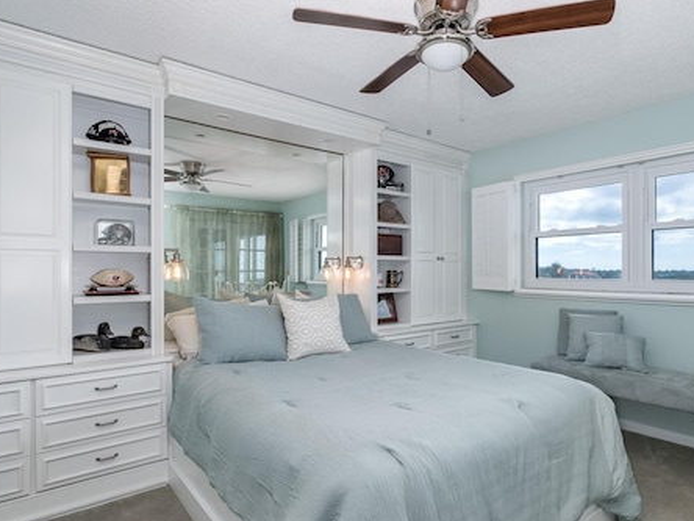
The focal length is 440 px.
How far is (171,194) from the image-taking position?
3119mm

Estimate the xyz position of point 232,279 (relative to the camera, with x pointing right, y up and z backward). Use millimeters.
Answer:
(-835, -142, -3337)

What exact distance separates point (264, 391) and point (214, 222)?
5.48ft

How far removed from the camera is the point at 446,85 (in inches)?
113

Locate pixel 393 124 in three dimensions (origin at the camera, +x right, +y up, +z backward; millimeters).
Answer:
(391, 1116, -3667)

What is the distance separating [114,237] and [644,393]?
346cm

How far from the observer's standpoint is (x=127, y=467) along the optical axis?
8.20 feet

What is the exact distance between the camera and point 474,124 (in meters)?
3.61

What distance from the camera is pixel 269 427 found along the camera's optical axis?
1.64 m

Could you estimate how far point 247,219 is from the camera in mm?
3495

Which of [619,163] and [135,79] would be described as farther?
[619,163]

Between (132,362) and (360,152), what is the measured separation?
235cm

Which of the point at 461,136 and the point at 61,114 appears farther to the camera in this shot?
the point at 461,136

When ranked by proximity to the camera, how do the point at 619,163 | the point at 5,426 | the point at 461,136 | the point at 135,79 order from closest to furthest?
the point at 5,426 < the point at 135,79 < the point at 619,163 < the point at 461,136

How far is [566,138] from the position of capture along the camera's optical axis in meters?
3.67

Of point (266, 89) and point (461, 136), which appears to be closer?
point (266, 89)

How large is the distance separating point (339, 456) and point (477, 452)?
0.47 m

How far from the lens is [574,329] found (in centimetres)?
331

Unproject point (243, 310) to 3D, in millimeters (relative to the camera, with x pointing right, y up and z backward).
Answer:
(-625, -308, -2755)

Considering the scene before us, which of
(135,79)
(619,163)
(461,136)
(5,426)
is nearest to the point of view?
(5,426)

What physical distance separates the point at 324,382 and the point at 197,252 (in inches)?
60.2

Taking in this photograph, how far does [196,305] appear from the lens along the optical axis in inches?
106

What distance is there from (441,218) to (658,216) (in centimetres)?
179
